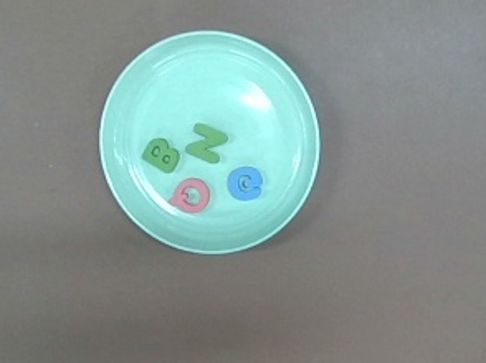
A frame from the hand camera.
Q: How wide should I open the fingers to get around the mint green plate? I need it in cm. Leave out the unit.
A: 20
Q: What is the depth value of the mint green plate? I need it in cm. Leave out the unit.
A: 59
